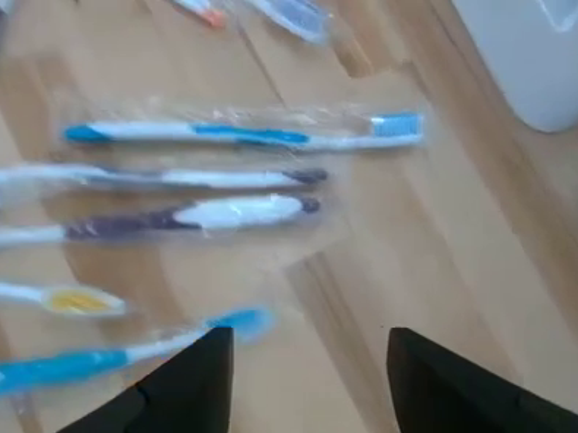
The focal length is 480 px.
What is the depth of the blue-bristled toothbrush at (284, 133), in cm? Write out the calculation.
True span ≈ 18.2 cm
Opposite edges: (69, 140), (422, 130)
Span in pixels = √((422 - 69)² + (140 - 130)²) = 353 px
Depth = focal length × true span / span in pixels = 480 × 18.2 / 353 = 24.7 cm
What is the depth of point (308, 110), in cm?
25.8
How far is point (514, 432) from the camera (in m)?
0.062
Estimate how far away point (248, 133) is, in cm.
24.1
